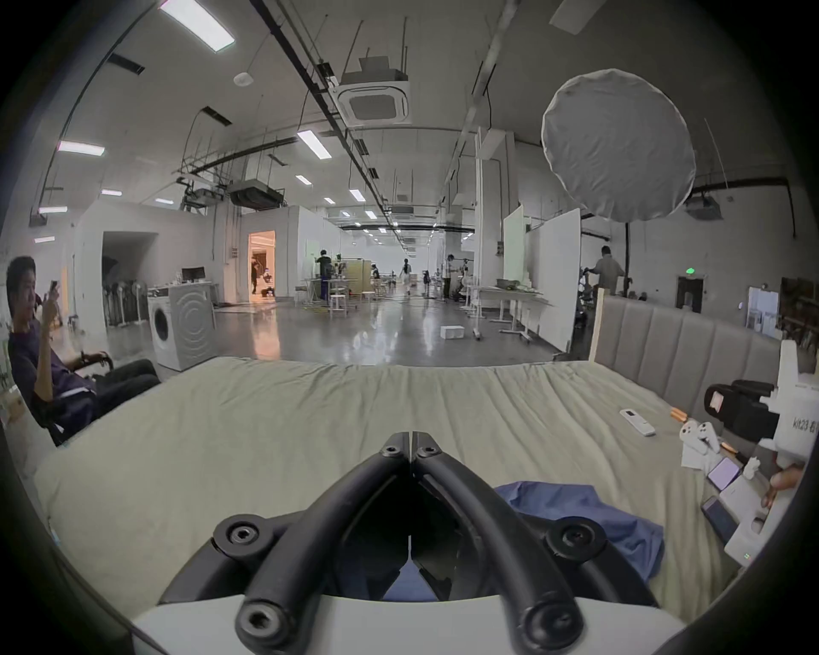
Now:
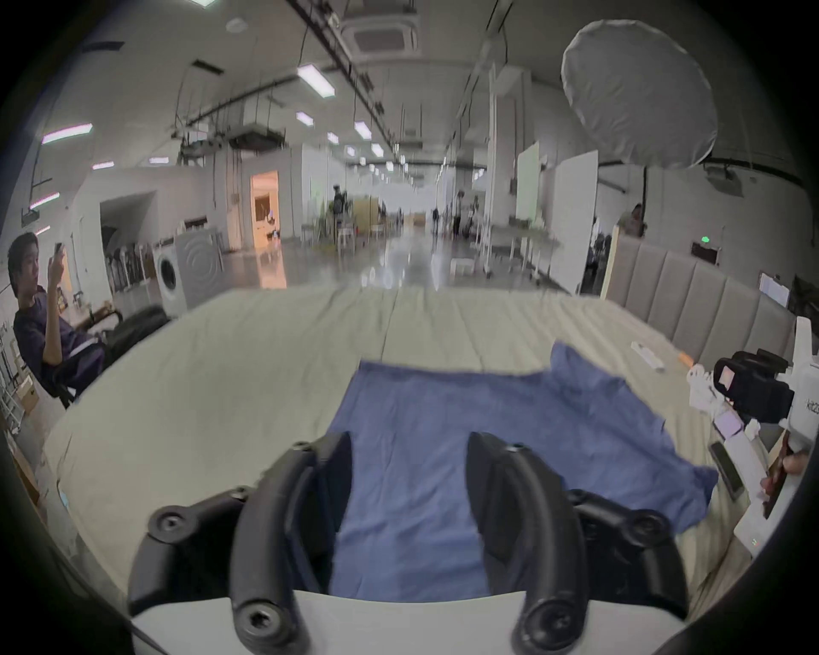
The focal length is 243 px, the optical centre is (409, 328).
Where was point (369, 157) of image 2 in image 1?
[363, 220]
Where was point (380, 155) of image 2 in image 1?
[374, 218]
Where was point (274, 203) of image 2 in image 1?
[271, 261]
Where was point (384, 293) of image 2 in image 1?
[369, 375]
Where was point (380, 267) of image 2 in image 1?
[373, 331]
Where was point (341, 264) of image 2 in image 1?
[334, 327]
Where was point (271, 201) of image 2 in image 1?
[267, 259]
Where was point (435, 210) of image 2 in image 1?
[426, 272]
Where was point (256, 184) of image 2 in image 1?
[254, 240]
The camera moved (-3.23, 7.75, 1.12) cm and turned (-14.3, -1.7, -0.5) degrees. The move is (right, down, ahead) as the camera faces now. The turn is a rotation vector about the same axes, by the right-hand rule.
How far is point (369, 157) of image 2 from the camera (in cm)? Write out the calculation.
In image 1: (363, 220)
Lens distortion: too large to triangulate
Depth by eye ≈ 621.8 cm
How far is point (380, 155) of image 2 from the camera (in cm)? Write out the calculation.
In image 1: (374, 218)
Lens distortion: too large to triangulate
Depth by eye ≈ 619.4 cm
